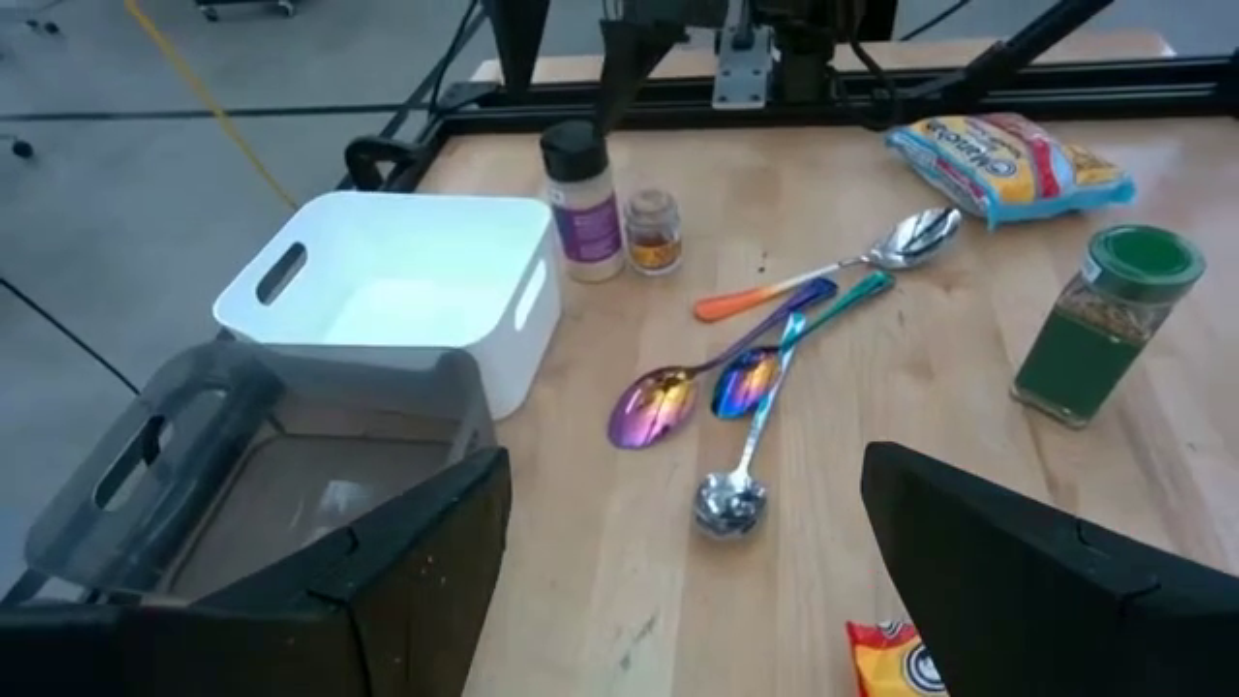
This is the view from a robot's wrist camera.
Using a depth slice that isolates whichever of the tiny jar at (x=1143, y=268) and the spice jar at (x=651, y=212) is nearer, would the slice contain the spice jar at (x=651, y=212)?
no

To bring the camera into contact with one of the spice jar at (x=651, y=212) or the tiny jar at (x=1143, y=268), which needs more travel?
the spice jar

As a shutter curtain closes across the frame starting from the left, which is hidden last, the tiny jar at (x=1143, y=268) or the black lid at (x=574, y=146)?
the tiny jar

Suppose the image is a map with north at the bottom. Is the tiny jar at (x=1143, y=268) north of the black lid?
yes

